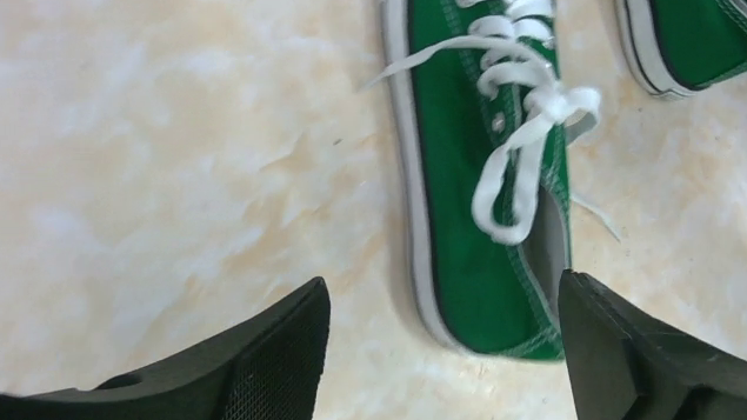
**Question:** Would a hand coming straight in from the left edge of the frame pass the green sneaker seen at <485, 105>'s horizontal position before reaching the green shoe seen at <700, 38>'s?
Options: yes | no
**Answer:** yes

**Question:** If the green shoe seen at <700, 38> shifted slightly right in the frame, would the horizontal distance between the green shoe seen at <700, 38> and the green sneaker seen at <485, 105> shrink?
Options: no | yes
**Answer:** no

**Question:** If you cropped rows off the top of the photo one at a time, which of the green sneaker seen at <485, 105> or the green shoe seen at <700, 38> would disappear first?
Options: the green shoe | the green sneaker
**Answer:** the green shoe

